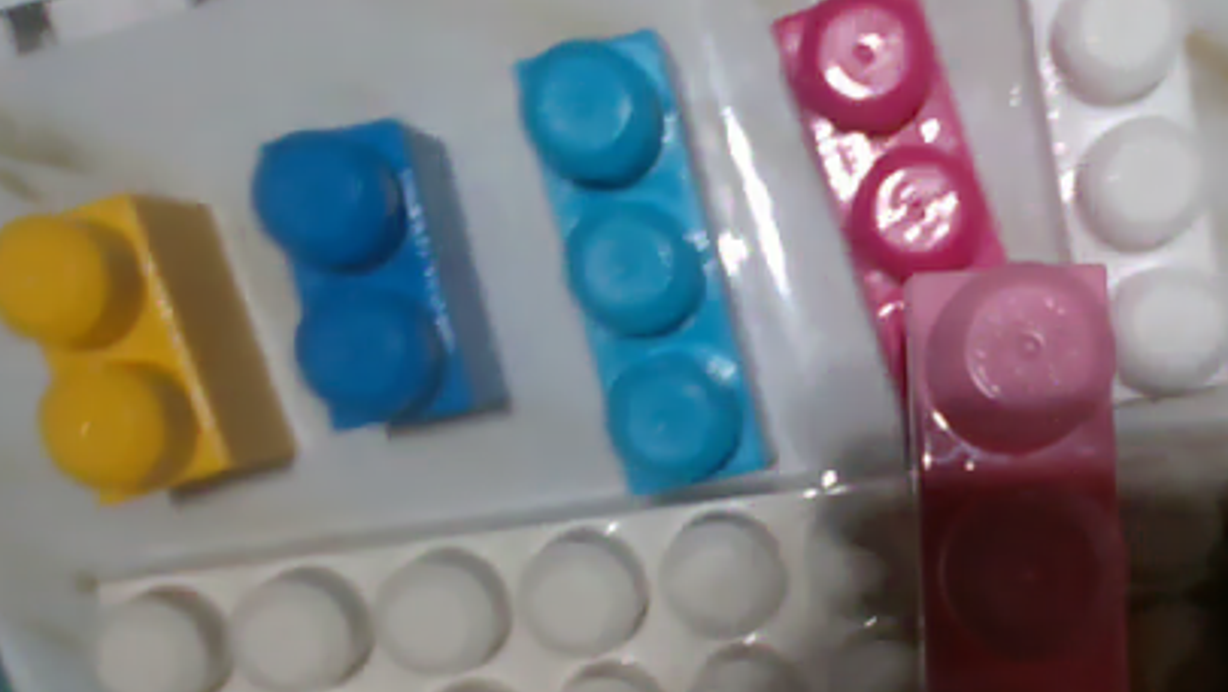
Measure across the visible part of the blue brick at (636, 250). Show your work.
True size ≈ 8.8 cm
Edge pixels: (583, 41), (695, 479)
Size in pixels = √((695 - 583)² + (479 - 41)²) = 452 px
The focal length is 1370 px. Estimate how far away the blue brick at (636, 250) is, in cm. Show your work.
Depth = focal length × true size / size in pixels = 1370 × 8.8 / 452 = 26.7 cm
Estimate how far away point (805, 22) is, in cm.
27.0
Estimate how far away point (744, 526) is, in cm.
30.1
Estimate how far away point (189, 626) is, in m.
0.297
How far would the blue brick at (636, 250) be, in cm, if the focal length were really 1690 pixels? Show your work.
Depth = focal length × true size / size in pixels = 1690 × 8.8 / 452 = 32.9 cm
